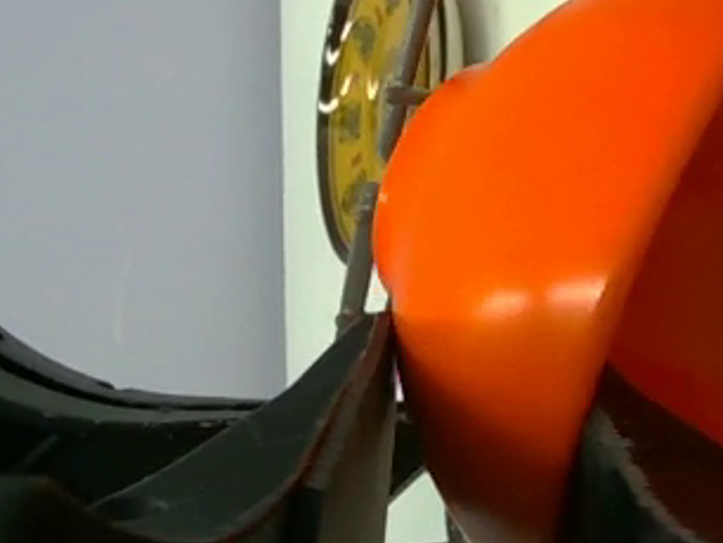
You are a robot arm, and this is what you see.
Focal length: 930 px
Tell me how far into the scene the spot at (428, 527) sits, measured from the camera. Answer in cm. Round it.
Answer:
42 cm
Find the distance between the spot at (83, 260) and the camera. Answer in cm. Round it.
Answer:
72 cm
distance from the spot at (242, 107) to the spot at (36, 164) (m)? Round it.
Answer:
0.16 m
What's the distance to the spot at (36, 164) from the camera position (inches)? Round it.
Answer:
28 in
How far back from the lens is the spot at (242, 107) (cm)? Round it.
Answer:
76 cm
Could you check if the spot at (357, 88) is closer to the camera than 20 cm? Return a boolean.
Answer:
False
